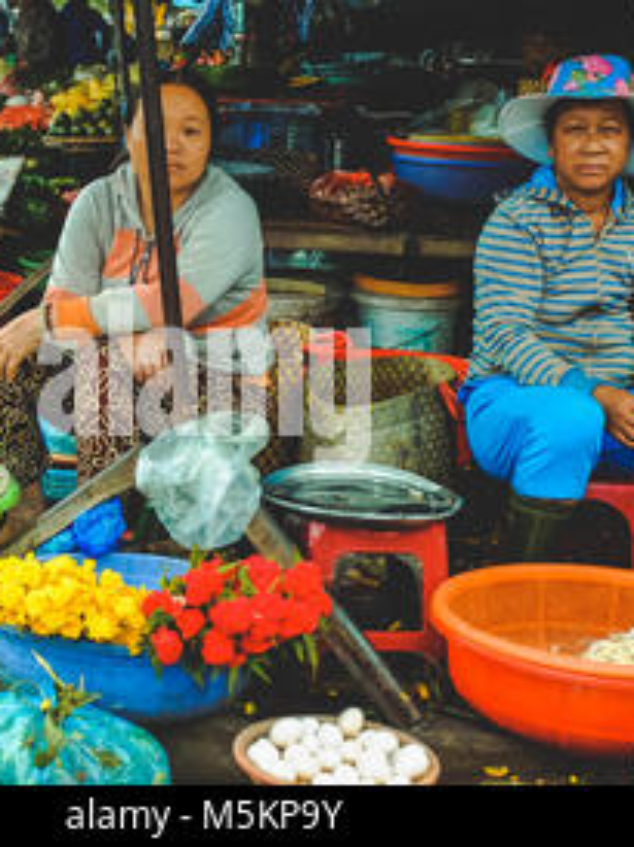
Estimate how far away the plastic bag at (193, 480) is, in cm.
280.3
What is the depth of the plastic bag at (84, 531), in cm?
314.6
